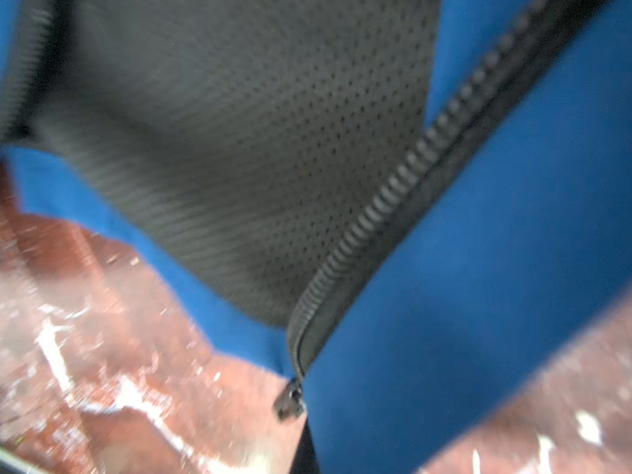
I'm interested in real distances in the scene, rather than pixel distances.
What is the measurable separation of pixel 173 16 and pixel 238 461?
160mm

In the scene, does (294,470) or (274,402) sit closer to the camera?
(294,470)

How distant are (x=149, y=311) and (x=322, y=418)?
9.7cm

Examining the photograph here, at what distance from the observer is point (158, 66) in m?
0.080

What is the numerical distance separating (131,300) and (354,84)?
127 mm

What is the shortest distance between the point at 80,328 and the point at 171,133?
0.130 metres

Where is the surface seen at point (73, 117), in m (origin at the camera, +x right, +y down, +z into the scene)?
(-0.071, -0.033, 0.093)

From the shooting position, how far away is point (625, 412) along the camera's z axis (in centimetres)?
7.4

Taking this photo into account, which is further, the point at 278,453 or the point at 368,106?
the point at 278,453

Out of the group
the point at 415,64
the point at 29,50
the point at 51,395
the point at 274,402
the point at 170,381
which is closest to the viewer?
the point at 415,64

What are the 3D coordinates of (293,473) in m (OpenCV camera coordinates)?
(-0.005, 0.050, 0.067)

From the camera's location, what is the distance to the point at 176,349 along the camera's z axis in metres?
0.133

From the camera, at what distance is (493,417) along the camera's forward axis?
0.087 meters

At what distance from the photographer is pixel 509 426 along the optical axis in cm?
8.6

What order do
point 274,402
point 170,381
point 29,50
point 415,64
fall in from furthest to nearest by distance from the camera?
point 170,381, point 274,402, point 29,50, point 415,64

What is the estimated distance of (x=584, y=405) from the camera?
0.077 meters

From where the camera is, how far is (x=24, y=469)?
0.243 m

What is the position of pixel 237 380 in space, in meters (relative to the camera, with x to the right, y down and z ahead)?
(-0.032, 0.056, 0.125)

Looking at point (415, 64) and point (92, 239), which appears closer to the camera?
point (415, 64)

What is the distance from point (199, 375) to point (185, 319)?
0.086ft

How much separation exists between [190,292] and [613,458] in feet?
0.441

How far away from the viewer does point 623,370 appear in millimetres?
72

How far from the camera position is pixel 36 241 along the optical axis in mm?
150
